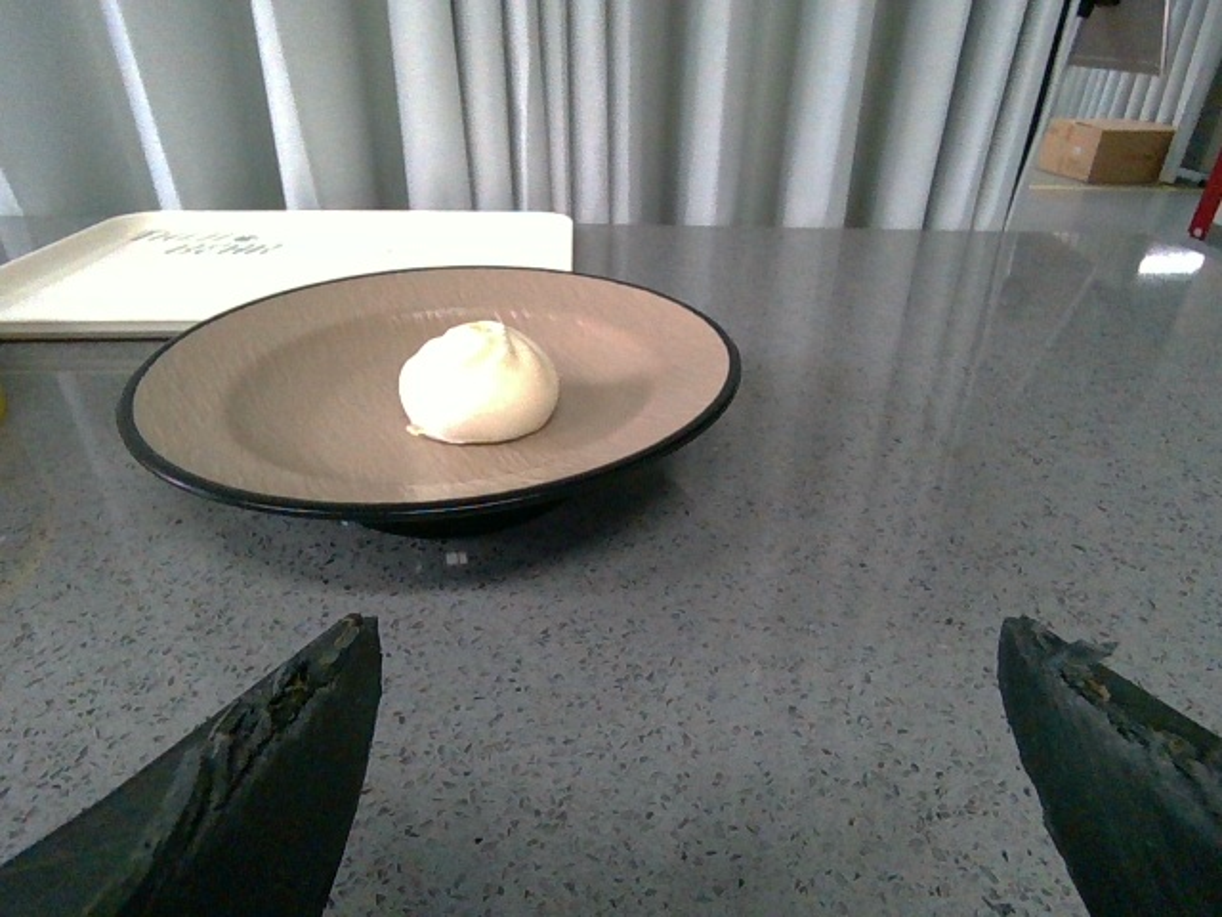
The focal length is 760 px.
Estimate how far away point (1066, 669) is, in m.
0.087
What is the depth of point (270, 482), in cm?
22.1
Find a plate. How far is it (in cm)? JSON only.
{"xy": [270, 409], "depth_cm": 28.9}
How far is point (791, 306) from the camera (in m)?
0.502
